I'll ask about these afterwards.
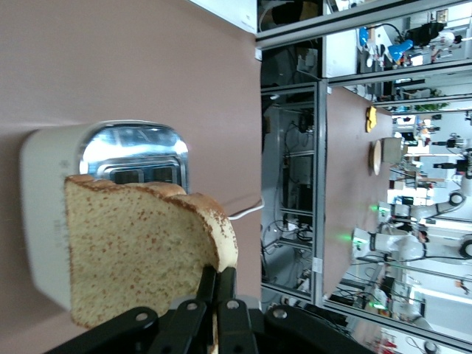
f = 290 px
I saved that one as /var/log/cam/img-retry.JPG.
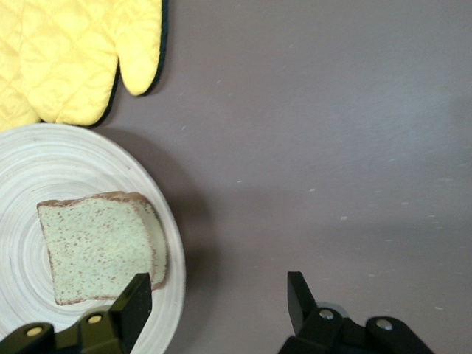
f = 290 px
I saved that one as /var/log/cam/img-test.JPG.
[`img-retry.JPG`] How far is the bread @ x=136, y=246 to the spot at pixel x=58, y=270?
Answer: Estimated: 8.6in.
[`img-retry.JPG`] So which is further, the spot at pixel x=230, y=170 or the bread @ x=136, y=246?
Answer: The spot at pixel x=230, y=170 is further away.
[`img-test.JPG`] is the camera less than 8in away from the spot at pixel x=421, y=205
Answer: nope
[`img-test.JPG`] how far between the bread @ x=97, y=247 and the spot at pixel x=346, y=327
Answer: Around 10.4in, point to point.
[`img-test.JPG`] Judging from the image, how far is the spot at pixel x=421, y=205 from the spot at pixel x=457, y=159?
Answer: Close to 2.1in.
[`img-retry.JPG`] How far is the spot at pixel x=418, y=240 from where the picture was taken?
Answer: That's 69.4in.
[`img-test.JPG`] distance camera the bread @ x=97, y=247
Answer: The bread @ x=97, y=247 sits about 11.5in away.
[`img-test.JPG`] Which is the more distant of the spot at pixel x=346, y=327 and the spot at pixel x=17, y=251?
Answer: The spot at pixel x=17, y=251 is the more distant one.
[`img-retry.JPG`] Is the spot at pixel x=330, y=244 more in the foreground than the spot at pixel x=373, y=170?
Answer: yep
